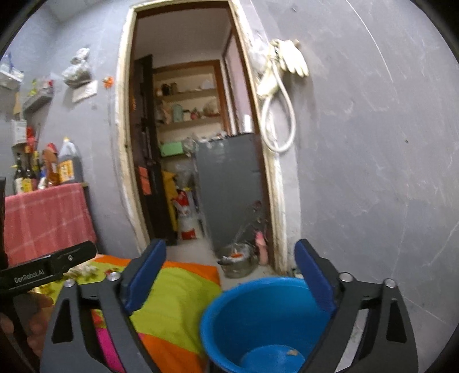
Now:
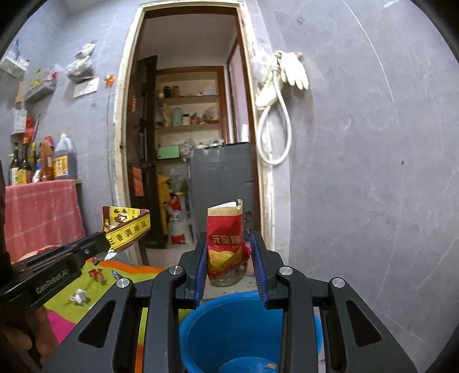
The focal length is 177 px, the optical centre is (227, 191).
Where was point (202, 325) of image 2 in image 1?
[224, 315]
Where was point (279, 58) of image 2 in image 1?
[276, 47]
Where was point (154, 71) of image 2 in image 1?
[150, 70]
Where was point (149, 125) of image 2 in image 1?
[151, 123]
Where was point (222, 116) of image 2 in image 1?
[222, 109]
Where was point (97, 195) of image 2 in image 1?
[105, 196]
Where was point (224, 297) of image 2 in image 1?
[244, 285]
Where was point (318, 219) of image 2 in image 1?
[327, 202]
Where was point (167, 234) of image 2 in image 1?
[177, 230]
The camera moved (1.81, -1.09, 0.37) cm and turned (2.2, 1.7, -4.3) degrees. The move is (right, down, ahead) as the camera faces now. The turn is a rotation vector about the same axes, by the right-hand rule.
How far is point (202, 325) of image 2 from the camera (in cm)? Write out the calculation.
Same point in image 1: (224, 315)
Lens distortion: too large to triangulate
Estimated depth ≈ 29.7 cm
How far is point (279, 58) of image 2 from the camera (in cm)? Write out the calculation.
Same point in image 1: (276, 47)
Lens distortion: too large to triangulate
Estimated depth ≈ 61.8 cm
